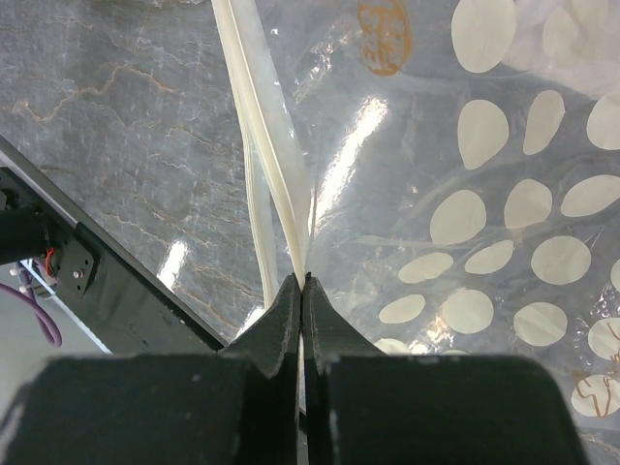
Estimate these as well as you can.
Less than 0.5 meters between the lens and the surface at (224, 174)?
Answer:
Yes
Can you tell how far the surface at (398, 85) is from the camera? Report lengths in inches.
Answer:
10.6
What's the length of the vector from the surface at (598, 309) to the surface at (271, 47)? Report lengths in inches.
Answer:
11.7
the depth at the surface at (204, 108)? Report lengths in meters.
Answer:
0.337
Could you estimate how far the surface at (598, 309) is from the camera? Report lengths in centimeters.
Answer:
24.1
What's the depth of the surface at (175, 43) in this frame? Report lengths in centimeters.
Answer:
33.7
